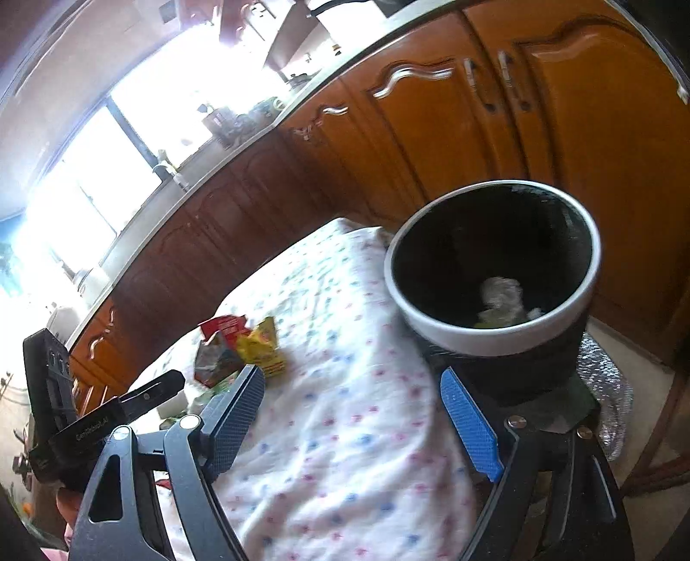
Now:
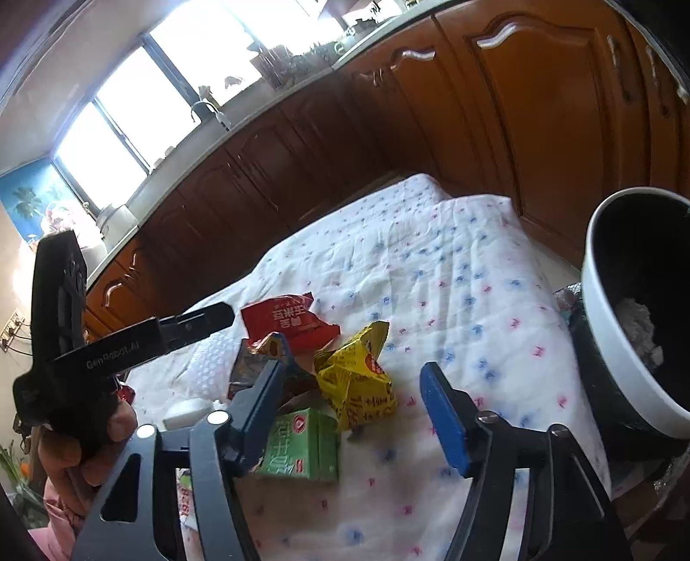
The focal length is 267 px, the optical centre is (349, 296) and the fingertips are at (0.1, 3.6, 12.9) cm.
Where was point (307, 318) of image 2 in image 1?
[239, 326]
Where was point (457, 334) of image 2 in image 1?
[320, 320]
